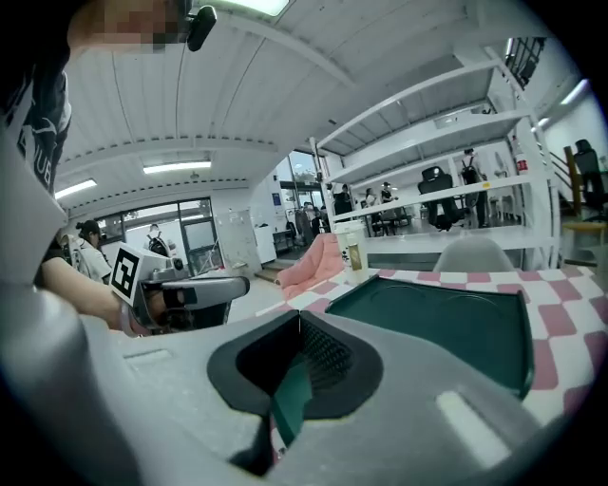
Determine whether pixel (271,251) is positioned farther from the camera than pixel (339,166). Answer in JSON.
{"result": false}
Which is further into the scene, pixel (288,145) or pixel (344,273)? Answer in JSON.
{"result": "pixel (288,145)"}
What's nearer the camera in this picture, pixel (298,308) or pixel (241,246)? Answer in JSON.
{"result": "pixel (298,308)"}
Estimate the distance between the camera and pixel (216,197). Measure in centimetres. Answer in JSON.
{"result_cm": 382}
Roughly how far is pixel (216,197) from pixel (241,246) in the actual scene (centimetres)? Answer in JSON.
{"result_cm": 169}
What distance separates pixel (288,145) from pixel (344,273) (centimetres)? Answer in JSON.
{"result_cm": 301}
Pixel (298,308) is how far from pixel (271,251) (centimetres)? Answer in JSON.
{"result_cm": 397}
